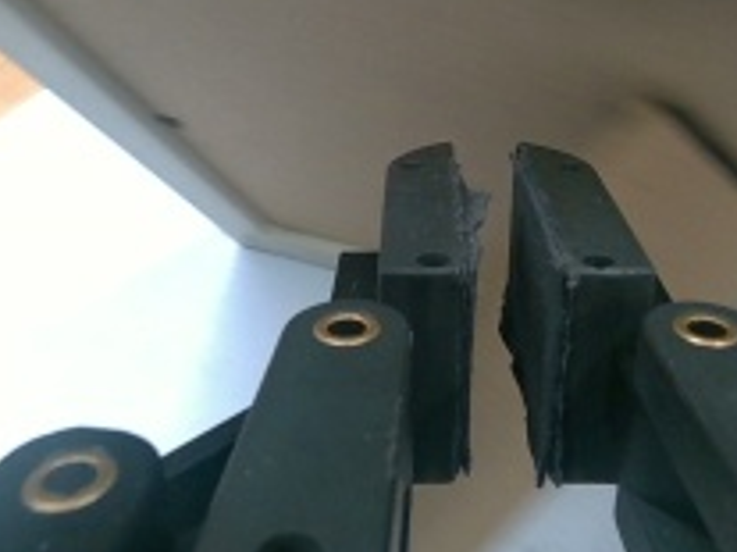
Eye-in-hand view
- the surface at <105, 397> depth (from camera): 26.2 cm
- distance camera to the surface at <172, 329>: 27.6 cm
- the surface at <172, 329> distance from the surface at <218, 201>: 4.8 cm
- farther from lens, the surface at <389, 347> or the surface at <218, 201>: the surface at <218, 201>
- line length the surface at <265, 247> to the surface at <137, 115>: 7.7 cm
